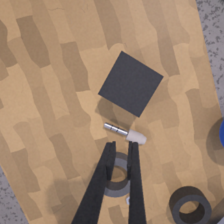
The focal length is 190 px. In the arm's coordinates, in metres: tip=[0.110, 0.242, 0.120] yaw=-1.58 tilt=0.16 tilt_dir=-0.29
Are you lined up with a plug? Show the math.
Plug: pixel (130, 133)
Going straight down, the gripper lands at: (125, 118)
Gap right in the picture ≈ 0.006 m
Gap up in the picture ≈ -0.017 m
Picture right, in the arm's axes = (cos(yaw), sin(yaw)) = (cos(-1.58), sin(-1.58)) = (-0.009, -1.000)
Picture up, in the arm's axes = (-sin(yaw), cos(yaw)) = (1.000, -0.009)
Move = gap right × picture right + gap up × picture up = 0.006 × (-0.009, -1.000) + (-0.017) × (1.000, -0.009) = (-0.017, -0.006) m
Target = tip + move = (0.110, 0.242) + (-0.017, -0.006) = (0.093, 0.236) m
Distance to move = √((-0.017)² + (-0.006)²) = 0.018 m
Lined up (within 0.02 m)? 0.018 < 0.02, so yes
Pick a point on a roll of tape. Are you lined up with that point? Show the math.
Roll of tape: pixel (193, 216)
Going straight down, the gripper lands at: (125, 118)
Gap right in the picture ≈ 0.085 m
Gap up in the picture ≈ -0.131 m
Picture right, in the arm's axes = (cos(yaw), sin(yaw)) = (cos(-1.58), sin(-1.58)) = (-0.009, -1.000)
Picture up, in the arm's axes = (-sin(yaw), cos(yaw)) = (1.000, -0.009)
Move = gap right × picture right + gap up × picture up = 0.085 × (-0.009, -1.000) + (-0.131) × (1.000, -0.009) = (-0.132, -0.084) m
Target = tip + move = (0.110, 0.242) + (-0.132, -0.084) = (-0.022, 0.158) m
Distance to move = √((-0.132)² + (-0.084)²) = 0.156 m
Lined up (within 0.02 m)? 0.156 ≥ 0.02, so no
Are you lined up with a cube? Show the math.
Cube: pixel (130, 84)
Going straight down, the gripper lands at: (125, 118)
Gap right in the picture ≈ 0.007 m
Gap up in the picture ≈ 0.039 m
Picture right, in the arm's axes = (cos(yaw), sin(yaw)) = (cos(-1.58), sin(-1.58)) = (-0.009, -1.000)
Picture up, in the arm's axes = (-sin(yaw), cos(yaw)) = (1.000, -0.009)
Move = gap right × picture right + gap up × picture up = 0.007 × (-0.009, -1.000) + 0.039 × (1.000, -0.009) = (0.039, -0.007) m
Target = tip + move = (0.110, 0.242) + (0.039, -0.007) = (0.149, 0.235) m
Distance to move = √(0.039² + (-0.007)²) = 0.040 m
Lined up (within 0.02 m)? 0.040 ≥ 0.02, so no
